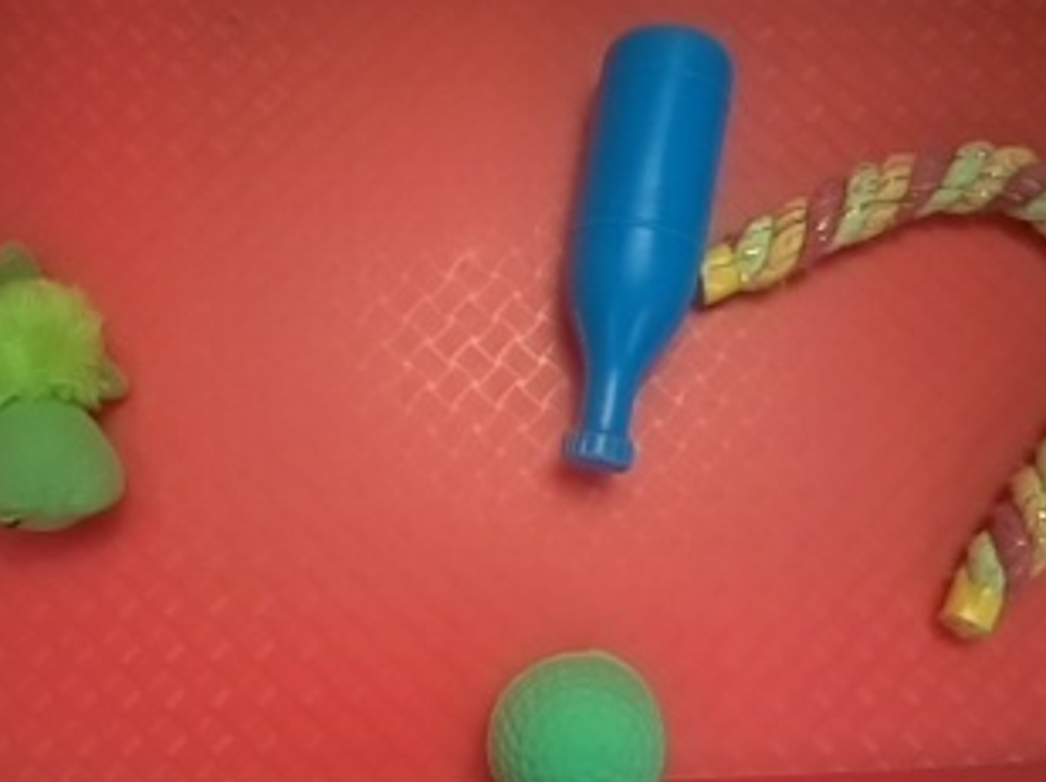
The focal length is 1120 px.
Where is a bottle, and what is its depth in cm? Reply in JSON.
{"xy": [641, 231], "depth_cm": 26.7}
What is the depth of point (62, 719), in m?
0.283
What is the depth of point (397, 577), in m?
0.287
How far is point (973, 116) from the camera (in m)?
0.298
